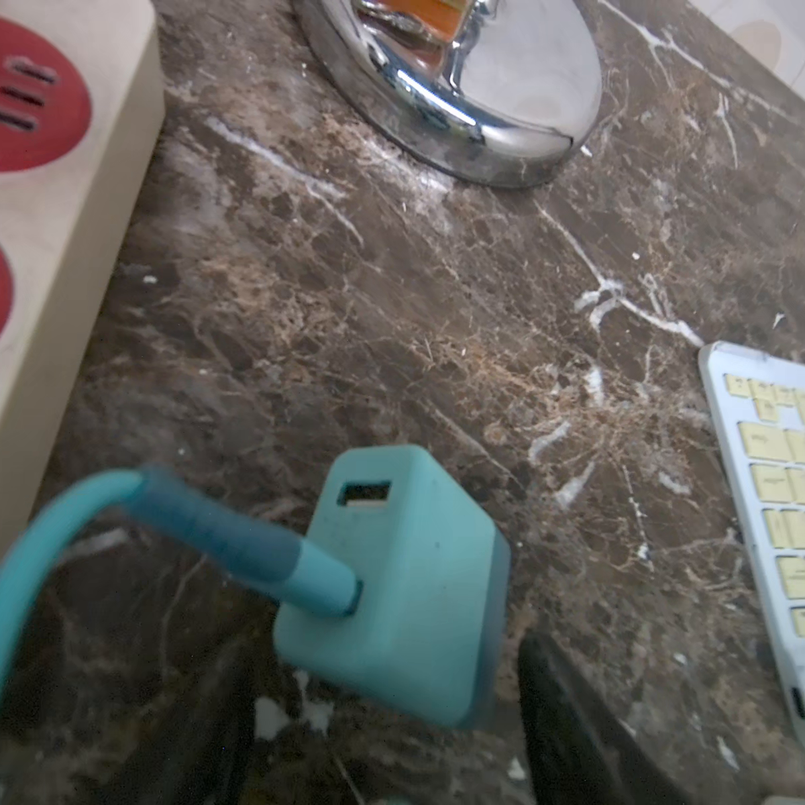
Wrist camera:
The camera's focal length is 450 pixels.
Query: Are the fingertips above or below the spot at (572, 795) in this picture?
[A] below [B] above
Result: [B]
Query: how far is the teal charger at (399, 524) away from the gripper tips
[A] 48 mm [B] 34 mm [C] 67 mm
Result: [B]
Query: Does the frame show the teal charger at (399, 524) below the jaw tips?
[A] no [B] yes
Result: [A]
